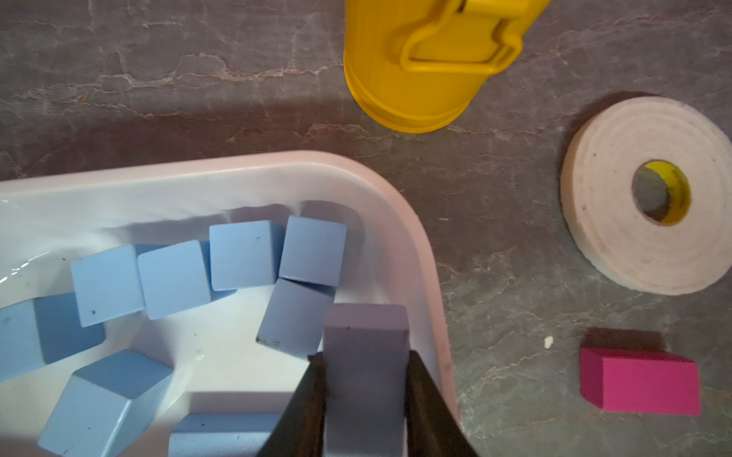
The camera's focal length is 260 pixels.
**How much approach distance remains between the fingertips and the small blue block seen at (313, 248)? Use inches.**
Roughly 2 in

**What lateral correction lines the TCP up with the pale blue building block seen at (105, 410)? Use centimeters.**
Left 11 cm

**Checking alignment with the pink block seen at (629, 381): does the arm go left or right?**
Right

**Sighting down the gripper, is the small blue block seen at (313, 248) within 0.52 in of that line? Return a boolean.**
False

